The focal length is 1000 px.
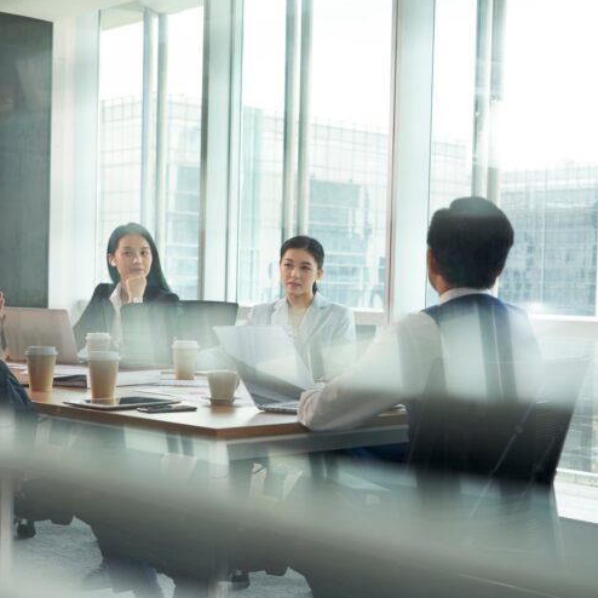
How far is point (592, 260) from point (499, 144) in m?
0.57

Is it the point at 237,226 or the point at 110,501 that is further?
the point at 237,226

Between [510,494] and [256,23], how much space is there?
12.5ft

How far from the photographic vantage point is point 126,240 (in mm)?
3656

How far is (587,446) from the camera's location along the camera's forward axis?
142 inches

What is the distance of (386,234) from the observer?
3.91m

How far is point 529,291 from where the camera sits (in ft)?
12.2

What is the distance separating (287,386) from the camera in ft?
6.84

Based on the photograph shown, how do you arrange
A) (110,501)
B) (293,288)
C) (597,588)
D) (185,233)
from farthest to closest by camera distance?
(185,233), (293,288), (110,501), (597,588)

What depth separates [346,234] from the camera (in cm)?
454

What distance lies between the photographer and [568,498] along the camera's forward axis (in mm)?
3490

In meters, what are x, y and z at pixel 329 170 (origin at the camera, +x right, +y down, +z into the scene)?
(0.14, -0.59, 4.64)

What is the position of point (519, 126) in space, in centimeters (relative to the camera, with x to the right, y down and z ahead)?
(81, -63, 371)

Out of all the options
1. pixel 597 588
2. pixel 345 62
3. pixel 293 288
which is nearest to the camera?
pixel 597 588

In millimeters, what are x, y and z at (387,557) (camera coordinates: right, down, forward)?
(140, 408, 1575)

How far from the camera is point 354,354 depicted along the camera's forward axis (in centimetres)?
292

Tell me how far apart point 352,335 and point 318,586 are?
4.46 feet

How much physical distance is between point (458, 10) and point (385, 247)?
95cm

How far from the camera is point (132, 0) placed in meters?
5.05

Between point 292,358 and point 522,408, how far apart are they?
26.9 inches

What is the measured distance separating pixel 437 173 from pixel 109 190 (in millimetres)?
2403

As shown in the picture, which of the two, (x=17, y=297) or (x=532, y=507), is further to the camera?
(x=17, y=297)
